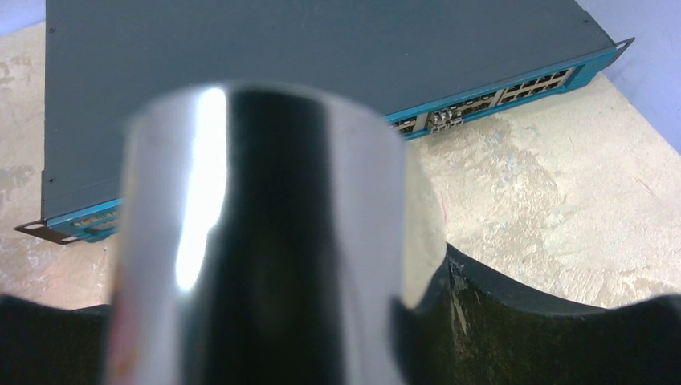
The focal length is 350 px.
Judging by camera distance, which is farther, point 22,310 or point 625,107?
point 625,107

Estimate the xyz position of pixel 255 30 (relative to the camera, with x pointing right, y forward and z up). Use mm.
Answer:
(-77, 292, 141)

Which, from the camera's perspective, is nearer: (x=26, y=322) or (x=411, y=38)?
(x=26, y=322)

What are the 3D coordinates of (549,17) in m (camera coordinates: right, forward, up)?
(0.169, 0.288, 0.151)

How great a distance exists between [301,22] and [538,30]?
0.20 m

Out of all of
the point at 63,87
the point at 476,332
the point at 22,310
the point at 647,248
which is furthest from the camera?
the point at 63,87

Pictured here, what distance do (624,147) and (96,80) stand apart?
43.5 cm

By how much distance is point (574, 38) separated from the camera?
0.28m

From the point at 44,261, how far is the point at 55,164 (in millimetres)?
79

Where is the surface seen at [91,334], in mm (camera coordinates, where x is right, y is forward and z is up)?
(-47, 64, -25)

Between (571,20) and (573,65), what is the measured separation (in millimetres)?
46

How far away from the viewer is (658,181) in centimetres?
27.3

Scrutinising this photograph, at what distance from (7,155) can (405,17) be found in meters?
0.37

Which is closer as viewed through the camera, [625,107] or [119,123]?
[119,123]

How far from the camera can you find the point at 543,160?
0.28 meters

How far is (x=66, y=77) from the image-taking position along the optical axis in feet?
0.92

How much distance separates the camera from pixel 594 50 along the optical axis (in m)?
0.27

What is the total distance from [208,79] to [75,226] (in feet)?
0.47

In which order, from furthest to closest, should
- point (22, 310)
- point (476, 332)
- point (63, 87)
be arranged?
point (63, 87) > point (476, 332) > point (22, 310)

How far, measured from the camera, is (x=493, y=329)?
70mm

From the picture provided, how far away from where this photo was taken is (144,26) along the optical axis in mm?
299

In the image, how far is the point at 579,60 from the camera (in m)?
0.27

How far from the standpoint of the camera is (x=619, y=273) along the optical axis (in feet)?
0.81
